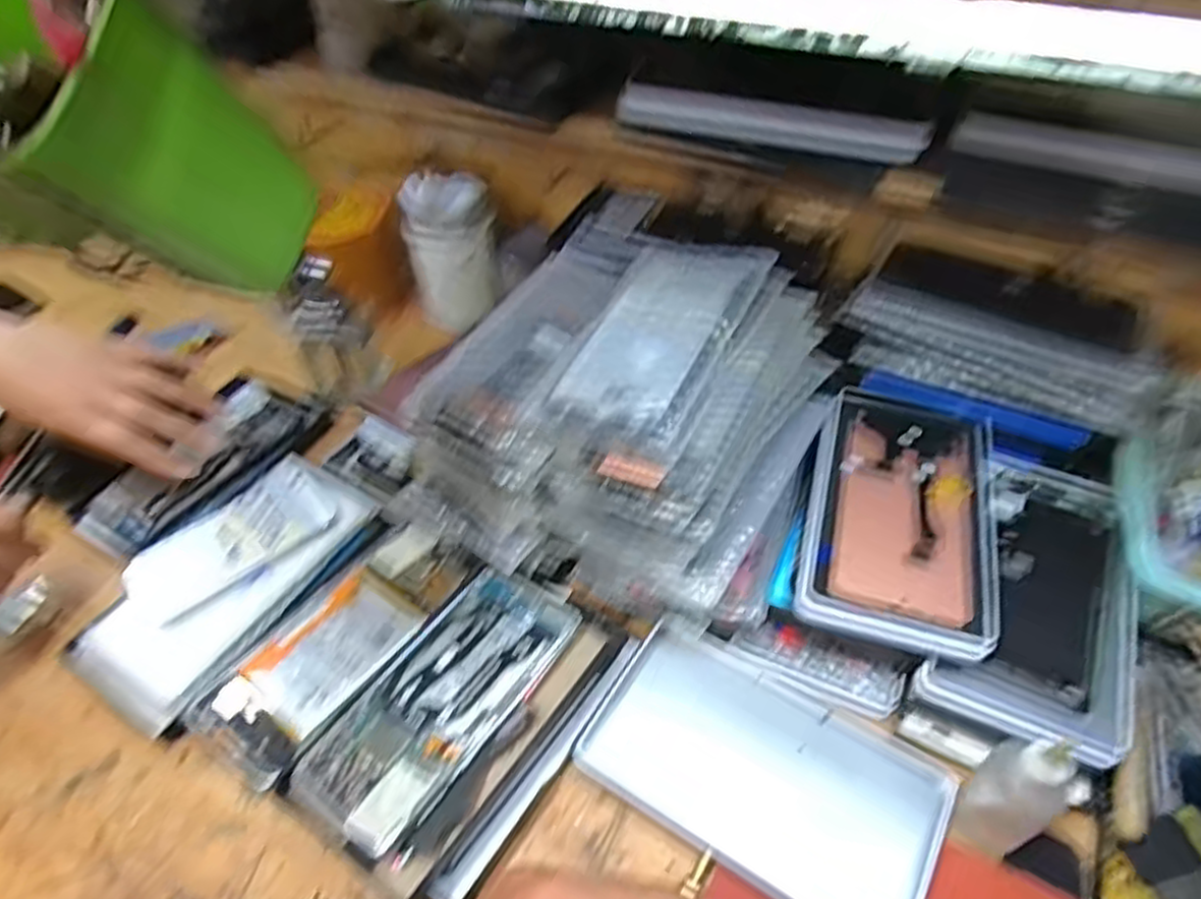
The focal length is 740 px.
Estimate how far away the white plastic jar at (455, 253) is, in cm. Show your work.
Endpoints: (440, 172), (458, 335)
Real size ≈ 14.7 cm
Size in the image = √((458 − 440)² + (335 − 172)²) = 164 px
Distance from the camera = focal length × real size ÷ size in the image = 740 × 14.7 ÷ 164 = 66.3 cm
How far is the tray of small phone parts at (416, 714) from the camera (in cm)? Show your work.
Endpoints: (540, 587), (330, 825)
Real size ≈ 18.2 cm
Size in the image = √((540 − 330)² + (825 − 587)²) = 317 px
Distance from the camera = focal length × real size ÷ size in the image = 740 × 18.2 ÷ 317 = 42.5 cm
